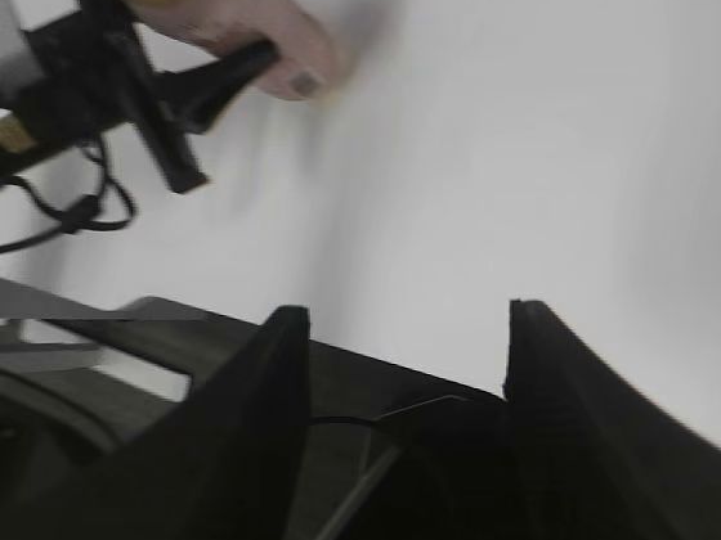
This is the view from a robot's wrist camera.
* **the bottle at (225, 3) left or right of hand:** left
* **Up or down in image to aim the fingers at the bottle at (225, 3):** up
